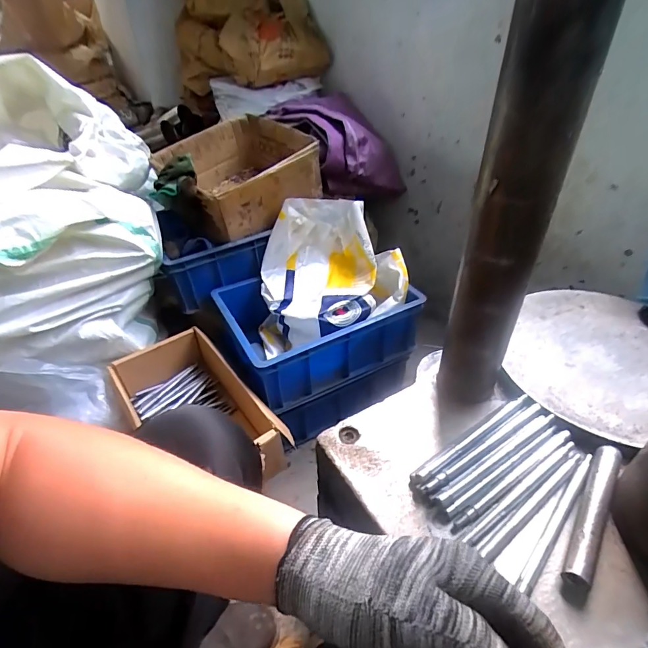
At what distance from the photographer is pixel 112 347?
2.817ft

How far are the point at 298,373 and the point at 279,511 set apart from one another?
53.9 cm

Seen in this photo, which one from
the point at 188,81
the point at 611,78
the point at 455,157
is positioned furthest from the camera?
the point at 188,81

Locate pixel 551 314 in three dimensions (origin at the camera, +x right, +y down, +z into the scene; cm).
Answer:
(30.6, -1.3, 55.9)

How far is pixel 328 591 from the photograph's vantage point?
22.5 centimetres

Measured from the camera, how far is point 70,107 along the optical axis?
2.900ft

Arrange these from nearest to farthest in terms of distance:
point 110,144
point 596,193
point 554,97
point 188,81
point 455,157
point 554,97
point 596,193
point 110,144
point 455,157
point 188,81

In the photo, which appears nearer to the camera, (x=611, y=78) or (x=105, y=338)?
(x=611, y=78)

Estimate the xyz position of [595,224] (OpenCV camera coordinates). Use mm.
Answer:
(557, -204, 851)

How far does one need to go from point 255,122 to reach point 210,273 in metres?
0.401

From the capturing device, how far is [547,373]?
47.7cm

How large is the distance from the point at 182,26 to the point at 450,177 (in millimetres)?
1053

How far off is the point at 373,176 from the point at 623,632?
3.392 feet

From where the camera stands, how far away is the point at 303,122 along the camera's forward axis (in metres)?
1.058

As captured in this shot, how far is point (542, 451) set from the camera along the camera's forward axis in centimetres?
40.9

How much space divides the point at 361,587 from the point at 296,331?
69.4 centimetres

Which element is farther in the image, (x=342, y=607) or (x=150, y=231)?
(x=150, y=231)

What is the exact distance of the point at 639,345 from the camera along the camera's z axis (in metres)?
0.506

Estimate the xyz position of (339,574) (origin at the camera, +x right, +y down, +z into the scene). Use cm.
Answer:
(0.9, 13.8, 22.9)

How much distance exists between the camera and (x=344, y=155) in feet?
3.424

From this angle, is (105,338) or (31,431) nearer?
(31,431)

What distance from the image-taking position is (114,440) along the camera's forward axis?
0.326 meters

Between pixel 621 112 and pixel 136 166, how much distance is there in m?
0.939
